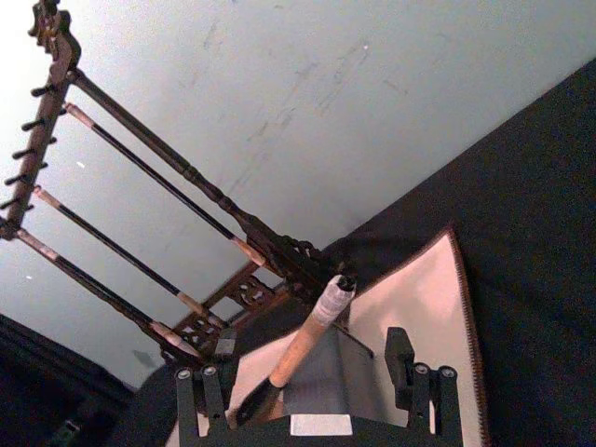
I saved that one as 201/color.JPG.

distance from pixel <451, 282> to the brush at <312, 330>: 11.3cm
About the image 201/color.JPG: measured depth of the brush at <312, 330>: 22.0cm
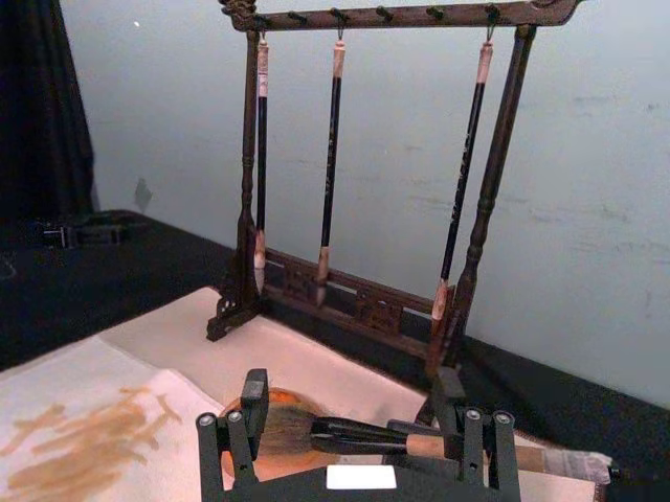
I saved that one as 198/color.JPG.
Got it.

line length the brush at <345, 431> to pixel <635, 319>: 33.1cm
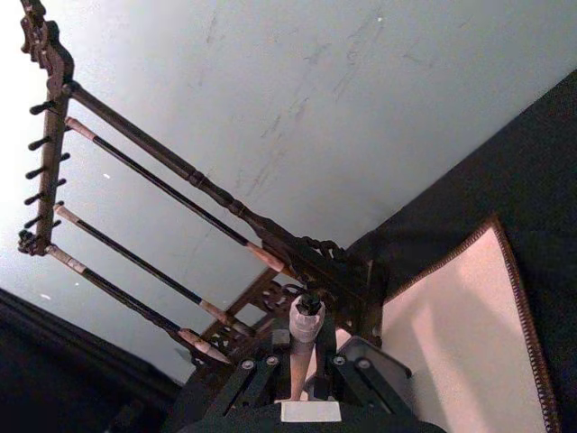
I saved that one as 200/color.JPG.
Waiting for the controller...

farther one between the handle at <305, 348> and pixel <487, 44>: pixel <487, 44>
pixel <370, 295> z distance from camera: 32.7cm
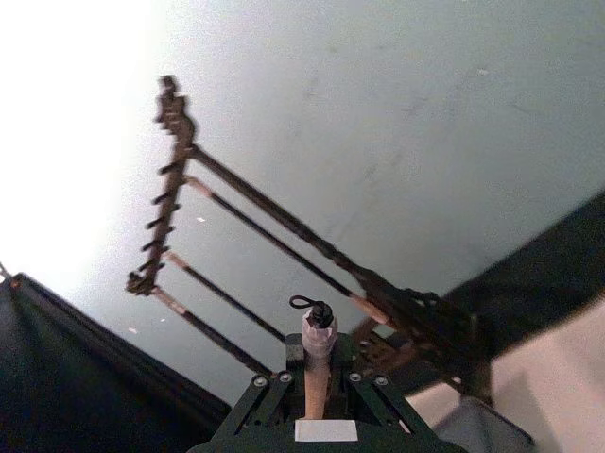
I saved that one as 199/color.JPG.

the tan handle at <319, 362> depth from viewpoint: 14.9cm
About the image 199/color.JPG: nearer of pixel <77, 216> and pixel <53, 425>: pixel <77, 216>
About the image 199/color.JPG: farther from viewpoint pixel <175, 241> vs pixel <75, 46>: pixel <175, 241>
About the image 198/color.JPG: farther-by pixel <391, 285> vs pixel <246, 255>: 11.1cm
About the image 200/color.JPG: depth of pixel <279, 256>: 31.0cm
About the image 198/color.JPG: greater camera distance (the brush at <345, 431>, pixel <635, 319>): pixel <635, 319>
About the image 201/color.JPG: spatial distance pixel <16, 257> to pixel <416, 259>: 85.1cm
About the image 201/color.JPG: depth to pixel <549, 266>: 21.4cm
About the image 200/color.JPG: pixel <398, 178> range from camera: 41.0cm
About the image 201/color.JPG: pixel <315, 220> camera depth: 51.8cm
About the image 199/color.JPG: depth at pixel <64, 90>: 57.3cm
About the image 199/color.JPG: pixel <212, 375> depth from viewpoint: 101.3cm
